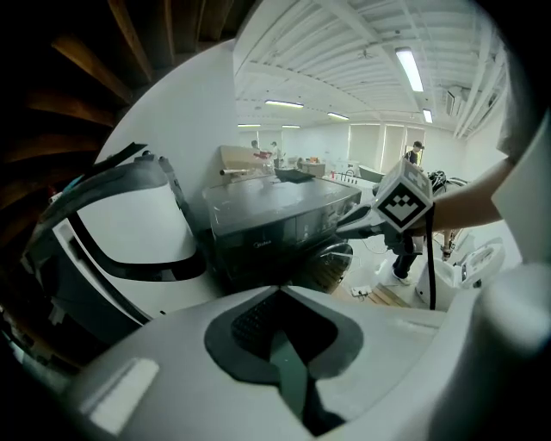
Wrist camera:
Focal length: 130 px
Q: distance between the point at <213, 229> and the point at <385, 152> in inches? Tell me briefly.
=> Just about 252.4 inches.
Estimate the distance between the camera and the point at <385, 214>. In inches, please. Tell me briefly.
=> I'd estimate 6.2 inches.
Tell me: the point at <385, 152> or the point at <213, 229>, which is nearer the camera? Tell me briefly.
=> The point at <213, 229> is closer.
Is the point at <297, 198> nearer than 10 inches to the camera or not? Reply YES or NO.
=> NO
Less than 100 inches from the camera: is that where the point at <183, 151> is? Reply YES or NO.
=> YES
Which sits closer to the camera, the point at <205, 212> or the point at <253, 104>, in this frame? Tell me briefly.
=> The point at <205, 212> is closer.
